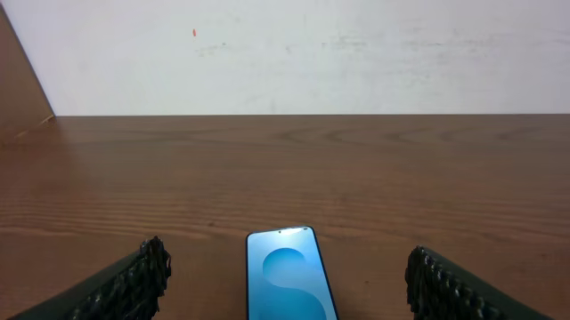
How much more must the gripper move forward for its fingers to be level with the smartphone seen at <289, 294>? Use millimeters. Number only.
105
